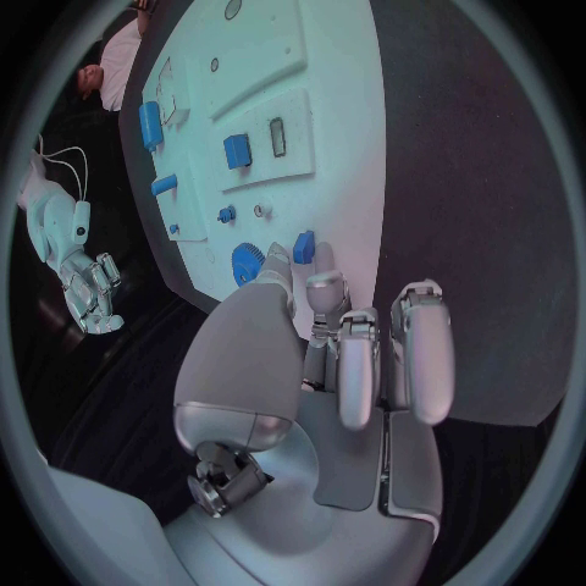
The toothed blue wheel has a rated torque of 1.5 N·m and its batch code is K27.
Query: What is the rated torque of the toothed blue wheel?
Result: The toothed blue wheel's rated torque is 1.5 N·m.
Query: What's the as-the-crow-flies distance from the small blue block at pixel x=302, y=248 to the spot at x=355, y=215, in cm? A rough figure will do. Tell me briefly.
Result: 5 cm
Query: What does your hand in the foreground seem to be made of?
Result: Metal and grey plastic
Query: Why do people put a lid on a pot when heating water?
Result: A lid keeps the heat in, so the water boils sooner.
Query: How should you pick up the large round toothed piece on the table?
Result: Grip it gently by opposite edges
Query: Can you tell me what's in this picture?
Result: Your jointed grey hand is reaching toward a pale table with blue pieces and white boards on it, while another robotic hand and a person are visible off to the side.
